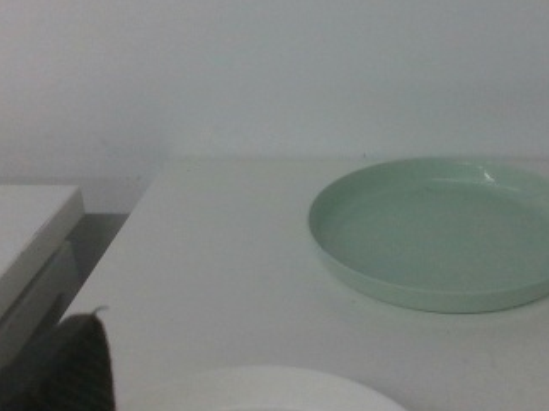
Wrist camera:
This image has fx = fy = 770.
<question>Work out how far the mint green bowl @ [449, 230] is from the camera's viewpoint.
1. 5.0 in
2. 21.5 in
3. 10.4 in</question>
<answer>2</answer>
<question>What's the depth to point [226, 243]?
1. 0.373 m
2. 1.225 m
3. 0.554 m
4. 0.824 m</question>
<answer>3</answer>
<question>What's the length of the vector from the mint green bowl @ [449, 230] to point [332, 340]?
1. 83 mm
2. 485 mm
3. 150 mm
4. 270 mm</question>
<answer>3</answer>
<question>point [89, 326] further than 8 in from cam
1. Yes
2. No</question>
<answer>2</answer>
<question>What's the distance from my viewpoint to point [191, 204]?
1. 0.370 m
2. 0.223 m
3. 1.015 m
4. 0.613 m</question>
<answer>4</answer>
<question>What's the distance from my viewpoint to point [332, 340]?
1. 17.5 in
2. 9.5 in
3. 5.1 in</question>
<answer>1</answer>
